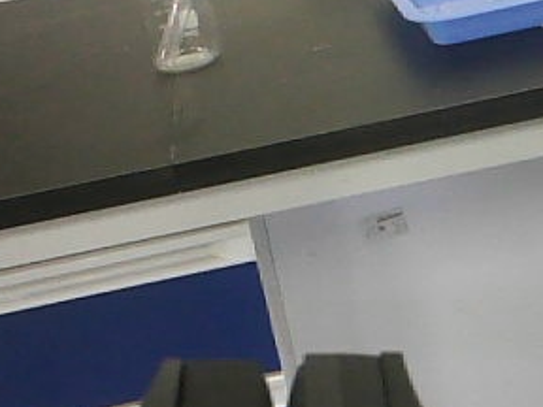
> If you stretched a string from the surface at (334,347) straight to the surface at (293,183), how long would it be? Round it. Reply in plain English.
The estimated distance from the surface at (293,183) to the surface at (334,347) is 0.54 m.
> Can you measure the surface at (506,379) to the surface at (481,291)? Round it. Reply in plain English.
The straight-line distance between the surface at (506,379) and the surface at (481,291) is 0.14 m.
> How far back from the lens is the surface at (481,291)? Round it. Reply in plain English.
From the lens, the surface at (481,291) is about 1.17 m away.
